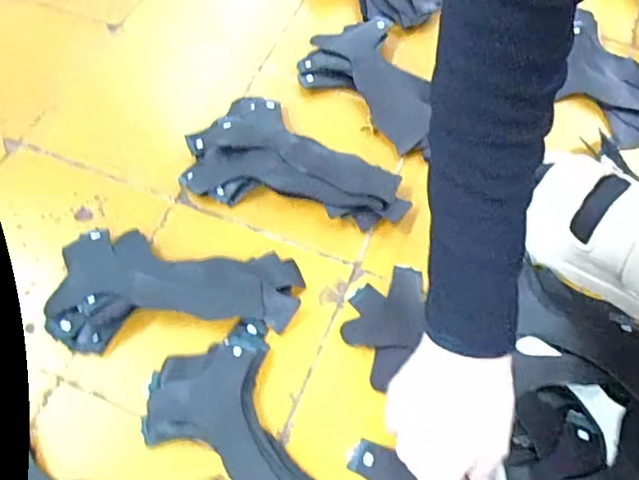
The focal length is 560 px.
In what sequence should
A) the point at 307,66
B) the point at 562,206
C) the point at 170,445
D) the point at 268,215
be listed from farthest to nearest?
the point at 307,66 > the point at 268,215 > the point at 562,206 > the point at 170,445

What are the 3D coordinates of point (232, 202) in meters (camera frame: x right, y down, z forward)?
(-0.088, -0.038, 0.568)

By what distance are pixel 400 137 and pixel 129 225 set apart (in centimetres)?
29.6

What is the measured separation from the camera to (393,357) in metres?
0.492

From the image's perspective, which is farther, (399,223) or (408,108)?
(408,108)

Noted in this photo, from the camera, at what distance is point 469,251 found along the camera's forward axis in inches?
12.26

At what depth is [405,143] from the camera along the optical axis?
0.600 meters

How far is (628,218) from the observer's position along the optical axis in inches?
19.09

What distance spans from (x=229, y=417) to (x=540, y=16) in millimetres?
367

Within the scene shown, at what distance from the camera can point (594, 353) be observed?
476 millimetres

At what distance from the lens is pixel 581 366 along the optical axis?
469 millimetres

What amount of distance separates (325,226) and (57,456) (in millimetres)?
306

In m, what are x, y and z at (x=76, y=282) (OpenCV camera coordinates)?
(-0.219, 0.038, 0.506)

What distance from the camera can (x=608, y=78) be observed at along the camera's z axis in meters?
0.619

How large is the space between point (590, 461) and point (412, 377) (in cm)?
17.8

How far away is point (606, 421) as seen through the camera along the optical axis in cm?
44.8

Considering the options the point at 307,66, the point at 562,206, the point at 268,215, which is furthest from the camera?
the point at 307,66

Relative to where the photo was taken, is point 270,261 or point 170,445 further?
point 270,261

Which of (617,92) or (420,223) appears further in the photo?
(617,92)

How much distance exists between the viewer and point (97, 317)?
48.7cm

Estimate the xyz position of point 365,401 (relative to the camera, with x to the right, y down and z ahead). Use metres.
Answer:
(0.039, 0.137, 0.475)

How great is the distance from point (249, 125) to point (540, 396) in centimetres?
38.2

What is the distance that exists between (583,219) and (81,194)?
1.572 feet
